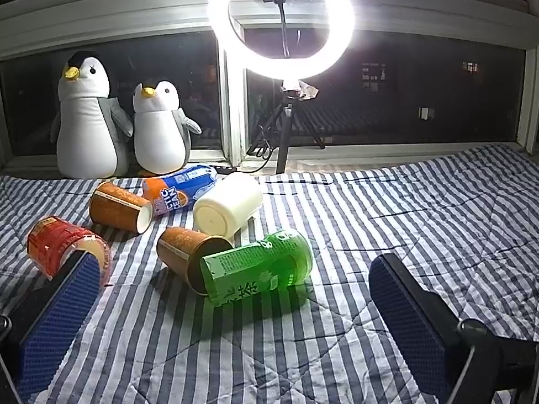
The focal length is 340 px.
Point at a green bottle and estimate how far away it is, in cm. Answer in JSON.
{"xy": [258, 265], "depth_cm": 36.5}
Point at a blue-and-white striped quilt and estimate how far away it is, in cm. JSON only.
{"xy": [424, 216], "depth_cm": 51.7}
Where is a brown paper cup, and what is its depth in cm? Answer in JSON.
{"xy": [186, 250], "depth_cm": 38.1}
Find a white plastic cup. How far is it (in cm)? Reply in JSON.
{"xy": [227, 205], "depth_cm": 48.3}
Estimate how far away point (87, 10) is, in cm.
70.6
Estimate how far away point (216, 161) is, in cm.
84.6
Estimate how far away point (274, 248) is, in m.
0.381
